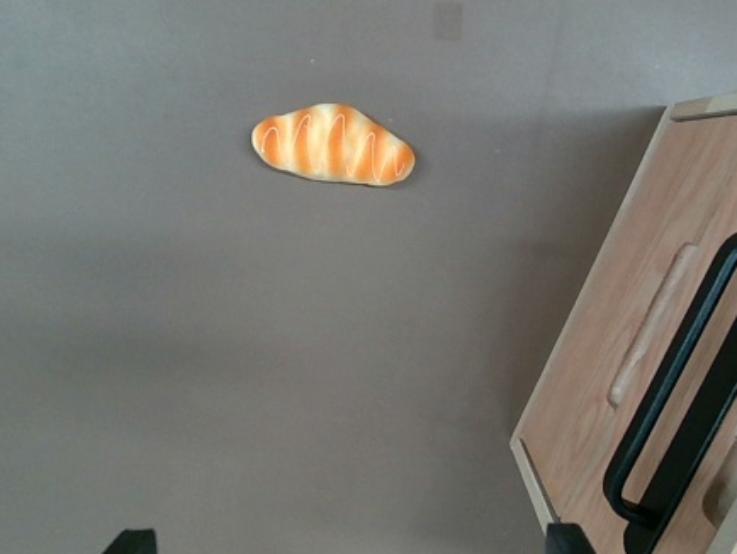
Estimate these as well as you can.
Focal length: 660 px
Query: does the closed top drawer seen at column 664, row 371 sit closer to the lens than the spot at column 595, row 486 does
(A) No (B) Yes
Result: B
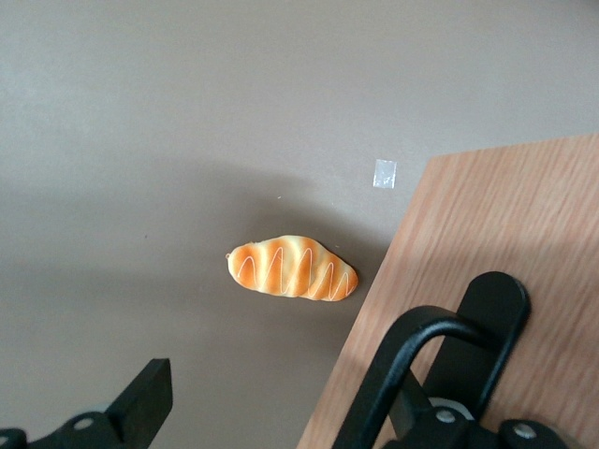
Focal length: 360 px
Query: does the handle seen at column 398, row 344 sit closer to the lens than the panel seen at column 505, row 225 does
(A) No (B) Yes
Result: B
